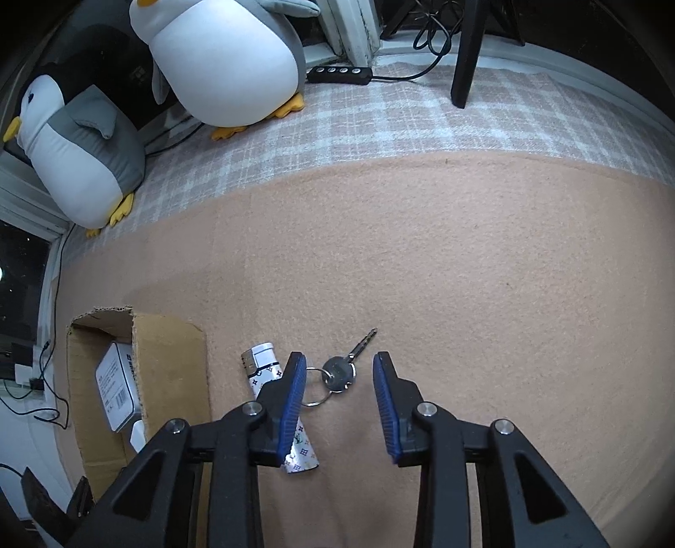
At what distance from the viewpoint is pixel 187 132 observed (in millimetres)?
250

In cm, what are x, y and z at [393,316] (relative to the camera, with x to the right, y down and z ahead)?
(3.0, 1.3, 14.2)

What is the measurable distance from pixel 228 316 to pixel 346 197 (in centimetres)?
11.4

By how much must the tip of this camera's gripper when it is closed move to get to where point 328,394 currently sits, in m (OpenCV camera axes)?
(-0.007, 0.022, 0.012)

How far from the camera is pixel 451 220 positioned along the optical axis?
0.144m

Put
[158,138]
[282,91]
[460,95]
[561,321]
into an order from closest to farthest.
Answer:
[561,321], [460,95], [282,91], [158,138]

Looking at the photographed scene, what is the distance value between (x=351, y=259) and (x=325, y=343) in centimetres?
5.2

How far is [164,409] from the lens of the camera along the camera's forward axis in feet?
0.362

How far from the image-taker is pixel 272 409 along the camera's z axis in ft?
0.259

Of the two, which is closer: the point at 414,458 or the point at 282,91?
the point at 414,458

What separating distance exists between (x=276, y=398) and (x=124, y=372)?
16.6 cm

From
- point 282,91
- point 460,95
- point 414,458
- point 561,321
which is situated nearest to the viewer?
point 414,458

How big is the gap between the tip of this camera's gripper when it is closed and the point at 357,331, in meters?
0.024

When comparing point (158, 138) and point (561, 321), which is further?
point (158, 138)

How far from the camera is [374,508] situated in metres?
0.118

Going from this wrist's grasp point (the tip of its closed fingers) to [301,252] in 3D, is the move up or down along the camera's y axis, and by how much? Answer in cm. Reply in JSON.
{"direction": "up", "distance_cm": 6.2}

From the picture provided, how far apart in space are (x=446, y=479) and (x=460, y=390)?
3.41 inches

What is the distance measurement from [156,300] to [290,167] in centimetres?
16.3

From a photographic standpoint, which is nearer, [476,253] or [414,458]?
[414,458]

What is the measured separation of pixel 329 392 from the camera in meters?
0.141

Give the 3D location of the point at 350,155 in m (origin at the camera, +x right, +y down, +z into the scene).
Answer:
(0.009, -0.101, 0.174)

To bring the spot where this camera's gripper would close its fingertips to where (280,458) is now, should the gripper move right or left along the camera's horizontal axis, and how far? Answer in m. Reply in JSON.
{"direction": "left", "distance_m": 0.018}

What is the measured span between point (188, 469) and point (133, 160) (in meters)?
0.353

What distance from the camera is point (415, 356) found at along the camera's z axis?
134mm

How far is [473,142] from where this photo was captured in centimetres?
15.3

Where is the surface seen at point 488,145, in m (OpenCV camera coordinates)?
(0.113, -0.111, 0.150)

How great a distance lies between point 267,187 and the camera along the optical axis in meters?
0.184
